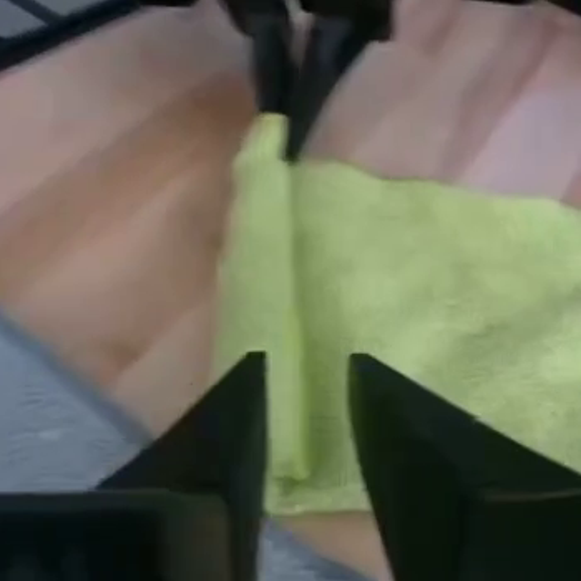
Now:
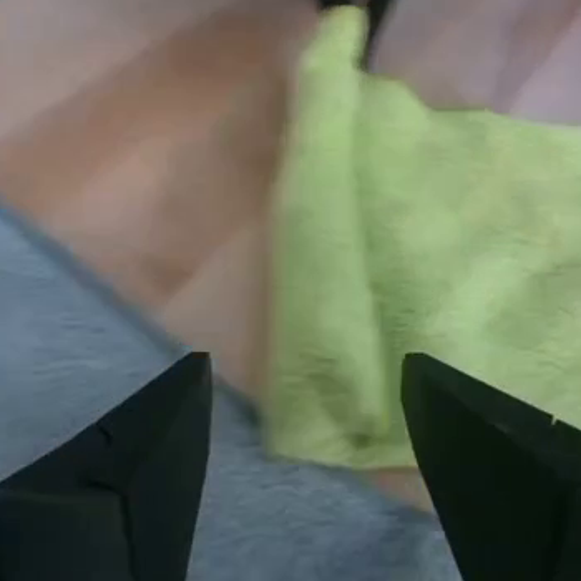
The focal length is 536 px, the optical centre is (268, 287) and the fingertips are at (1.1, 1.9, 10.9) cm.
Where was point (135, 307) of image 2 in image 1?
[91, 384]
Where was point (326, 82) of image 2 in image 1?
[257, 176]
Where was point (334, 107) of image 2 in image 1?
[266, 195]
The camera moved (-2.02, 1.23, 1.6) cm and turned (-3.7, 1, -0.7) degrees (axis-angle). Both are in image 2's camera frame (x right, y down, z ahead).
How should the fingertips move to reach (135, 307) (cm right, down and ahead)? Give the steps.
In image 1: (91, 384)
Lens distortion: small
Corrected for the turn = (91, 384) rotated by (3.7, -1, 0.7) degrees = (81, 347)
Parallax in x = 81 - 135 = -54 px
Pixels from centre = 81 - 268 = -187 px
Depth = (focal length × move right - pixels from centre × move ahead) / parallax = (536 × (-2.02) - (-187) × 1.6) / (-54) = (-1082.72 - (-299.2)) / (-54) = -783.52 / (-54) = 14.5 cm
Right of the camera = (x - centre x) × depth / focal length = (135 - 268) × 14.5 / 536 = -3.6 cm
Down from the camera = (y - centre y) × depth / focal length = (307 - 287) × 14.5 / 536 = 0.5 cm
From the fingertips = (right, down, depth) - fingertips = (-3.6, 0.5, 14.5) - (1.1, 1.9, 10.9) = (-4.7, -1.4, 3.6) cm
Would the fingertips close on that exact spot? no
